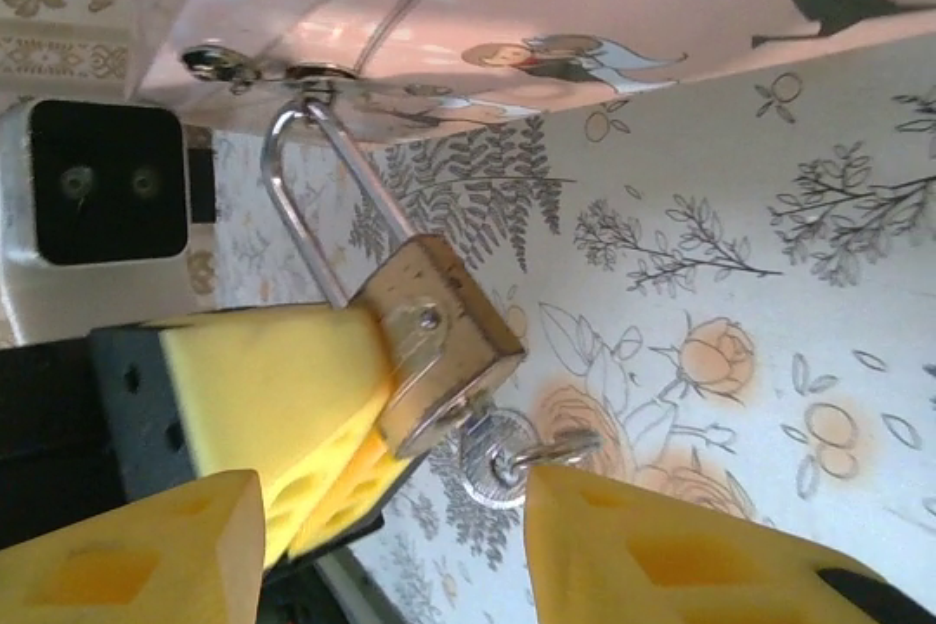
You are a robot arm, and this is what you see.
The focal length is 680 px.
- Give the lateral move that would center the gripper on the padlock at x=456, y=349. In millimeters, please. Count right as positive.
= 10
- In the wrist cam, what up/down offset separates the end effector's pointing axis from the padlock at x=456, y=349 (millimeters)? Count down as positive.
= -14
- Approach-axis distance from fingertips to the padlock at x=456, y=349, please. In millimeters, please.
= 17
